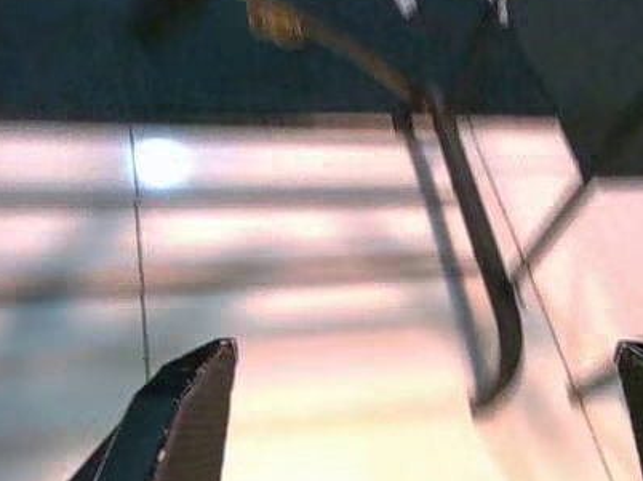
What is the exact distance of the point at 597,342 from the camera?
0.873 meters

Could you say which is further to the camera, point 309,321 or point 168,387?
point 309,321

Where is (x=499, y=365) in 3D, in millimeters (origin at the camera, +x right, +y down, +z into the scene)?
(232, 161, 814)

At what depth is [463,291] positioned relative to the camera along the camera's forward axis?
2.879 feet

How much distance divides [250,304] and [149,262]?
0.458 feet

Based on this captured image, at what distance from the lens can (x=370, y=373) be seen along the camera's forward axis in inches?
31.28

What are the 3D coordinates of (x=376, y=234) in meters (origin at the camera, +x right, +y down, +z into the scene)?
(0.079, -0.010, 0.903)

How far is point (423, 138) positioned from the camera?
1041 mm

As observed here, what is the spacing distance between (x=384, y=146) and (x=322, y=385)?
0.406m

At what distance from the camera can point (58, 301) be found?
802 mm

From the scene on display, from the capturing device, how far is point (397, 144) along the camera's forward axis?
1.016 m

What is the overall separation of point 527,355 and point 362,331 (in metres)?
0.228

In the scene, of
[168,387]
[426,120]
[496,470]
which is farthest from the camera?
[426,120]

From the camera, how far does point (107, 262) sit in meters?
0.833

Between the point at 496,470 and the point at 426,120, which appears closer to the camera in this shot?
the point at 496,470

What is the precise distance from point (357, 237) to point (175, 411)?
2.668 feet

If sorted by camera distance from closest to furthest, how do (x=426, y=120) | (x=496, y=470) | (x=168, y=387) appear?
(x=168, y=387) < (x=496, y=470) < (x=426, y=120)

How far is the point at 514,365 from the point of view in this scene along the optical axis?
0.803m

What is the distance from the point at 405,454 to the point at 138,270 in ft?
1.323

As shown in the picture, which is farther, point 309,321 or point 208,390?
point 309,321

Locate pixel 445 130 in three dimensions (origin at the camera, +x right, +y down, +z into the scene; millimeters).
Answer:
(195, -173, 1005)

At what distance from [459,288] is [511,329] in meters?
0.095

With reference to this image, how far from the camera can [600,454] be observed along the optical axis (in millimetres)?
787
